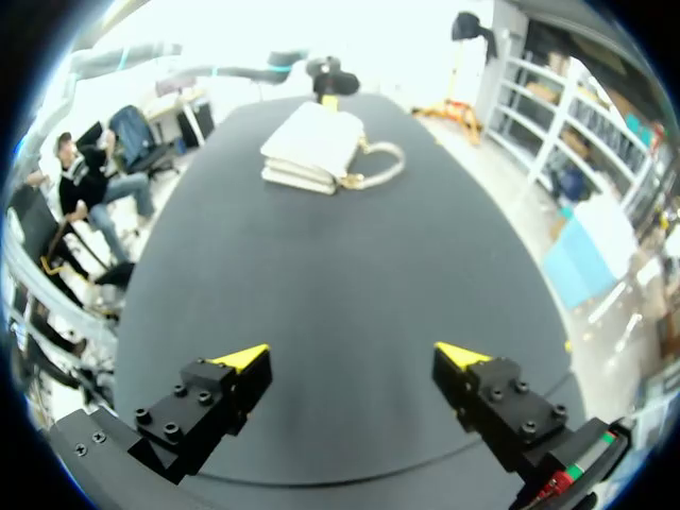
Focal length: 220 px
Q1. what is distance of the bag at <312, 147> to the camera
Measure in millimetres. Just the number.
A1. 330

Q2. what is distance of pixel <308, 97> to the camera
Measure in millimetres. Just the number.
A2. 774

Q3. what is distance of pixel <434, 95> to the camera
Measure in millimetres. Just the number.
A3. 2302

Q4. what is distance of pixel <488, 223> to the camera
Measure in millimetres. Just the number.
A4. 351

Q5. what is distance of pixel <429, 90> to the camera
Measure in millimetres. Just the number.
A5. 2241

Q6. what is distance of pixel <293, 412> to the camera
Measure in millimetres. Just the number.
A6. 182

